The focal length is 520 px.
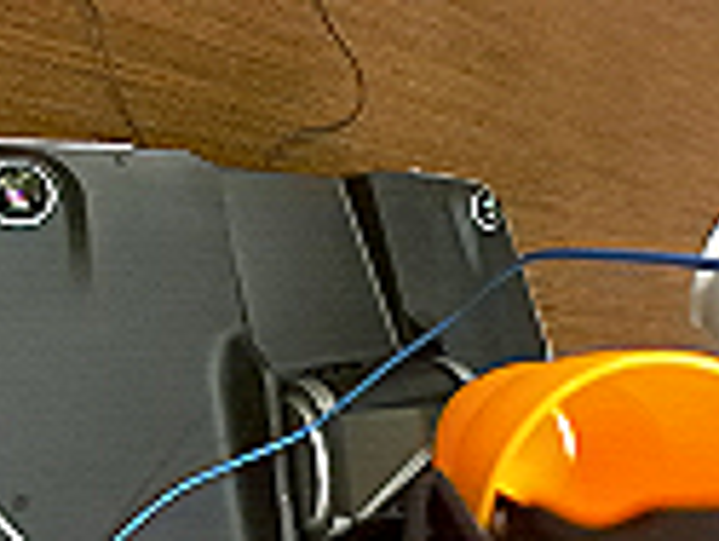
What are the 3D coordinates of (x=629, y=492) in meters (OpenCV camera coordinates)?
(0.087, 0.071, 0.166)

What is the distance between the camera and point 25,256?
40.7 centimetres

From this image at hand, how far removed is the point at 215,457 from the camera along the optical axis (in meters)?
0.42

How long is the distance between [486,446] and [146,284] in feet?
1.18

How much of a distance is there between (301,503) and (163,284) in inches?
8.37

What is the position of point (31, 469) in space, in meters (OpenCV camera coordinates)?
(-0.230, 0.140, 0.368)

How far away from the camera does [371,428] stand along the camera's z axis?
1.183 ft

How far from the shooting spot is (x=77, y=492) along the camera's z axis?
0.38m

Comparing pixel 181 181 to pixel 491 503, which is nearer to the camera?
pixel 491 503

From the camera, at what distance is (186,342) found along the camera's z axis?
439 mm

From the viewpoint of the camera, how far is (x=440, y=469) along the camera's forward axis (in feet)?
0.59

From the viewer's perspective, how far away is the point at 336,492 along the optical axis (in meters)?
0.38

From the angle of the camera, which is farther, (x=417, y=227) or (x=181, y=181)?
(x=417, y=227)

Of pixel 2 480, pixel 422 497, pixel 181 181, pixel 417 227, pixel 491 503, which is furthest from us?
pixel 417 227

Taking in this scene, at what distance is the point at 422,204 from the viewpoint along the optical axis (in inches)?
26.36

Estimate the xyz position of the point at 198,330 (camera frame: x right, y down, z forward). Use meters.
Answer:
(-0.137, 0.052, 0.446)

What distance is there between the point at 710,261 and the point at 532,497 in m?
0.12

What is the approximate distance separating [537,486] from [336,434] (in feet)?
0.71

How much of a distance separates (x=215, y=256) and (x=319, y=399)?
17.2cm

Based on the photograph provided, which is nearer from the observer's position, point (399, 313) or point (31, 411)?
point (31, 411)

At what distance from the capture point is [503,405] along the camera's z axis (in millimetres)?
164

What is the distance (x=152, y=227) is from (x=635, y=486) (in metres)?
0.42

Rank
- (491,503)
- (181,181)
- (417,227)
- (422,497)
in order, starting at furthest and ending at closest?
1. (417,227)
2. (181,181)
3. (491,503)
4. (422,497)
